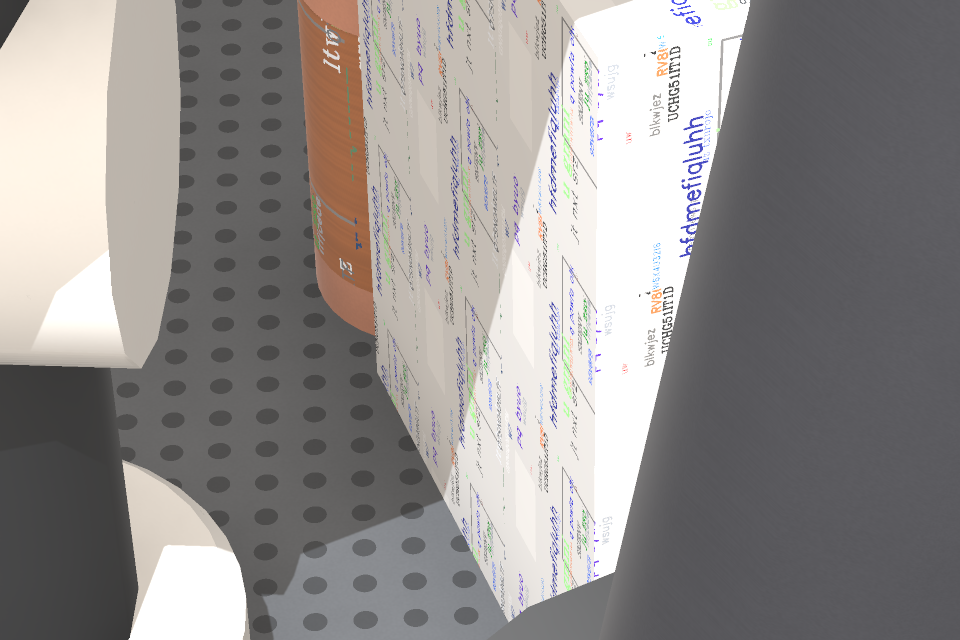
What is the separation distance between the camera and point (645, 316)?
64.0 cm

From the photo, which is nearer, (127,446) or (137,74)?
(137,74)

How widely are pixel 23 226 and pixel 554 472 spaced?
0.15m

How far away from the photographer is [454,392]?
2.493ft

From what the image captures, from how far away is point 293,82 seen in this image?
92.7cm

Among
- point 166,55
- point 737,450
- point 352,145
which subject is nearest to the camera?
point 737,450

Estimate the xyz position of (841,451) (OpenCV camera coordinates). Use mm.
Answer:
(45, 16, 398)

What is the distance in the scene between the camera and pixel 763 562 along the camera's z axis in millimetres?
413

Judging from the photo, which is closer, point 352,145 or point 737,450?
point 737,450

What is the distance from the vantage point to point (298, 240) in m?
0.87

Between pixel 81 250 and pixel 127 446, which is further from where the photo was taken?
pixel 127 446

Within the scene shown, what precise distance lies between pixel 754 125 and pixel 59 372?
283 mm

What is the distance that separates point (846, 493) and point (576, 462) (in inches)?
10.85

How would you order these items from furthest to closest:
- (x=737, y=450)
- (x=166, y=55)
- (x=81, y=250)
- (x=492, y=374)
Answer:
1. (x=492, y=374)
2. (x=166, y=55)
3. (x=81, y=250)
4. (x=737, y=450)

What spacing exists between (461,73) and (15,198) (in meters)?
0.13

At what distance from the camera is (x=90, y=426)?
26.39 inches

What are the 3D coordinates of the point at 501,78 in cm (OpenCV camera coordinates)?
(0.4, -4.9, 65.6)

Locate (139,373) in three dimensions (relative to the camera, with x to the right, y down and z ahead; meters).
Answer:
(-0.089, 0.014, 0.835)

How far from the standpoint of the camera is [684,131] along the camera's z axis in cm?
61.2

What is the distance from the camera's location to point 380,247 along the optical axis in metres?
0.79

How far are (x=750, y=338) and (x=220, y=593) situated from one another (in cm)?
34.2

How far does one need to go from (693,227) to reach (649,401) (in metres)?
0.04

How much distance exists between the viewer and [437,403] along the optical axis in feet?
2.56
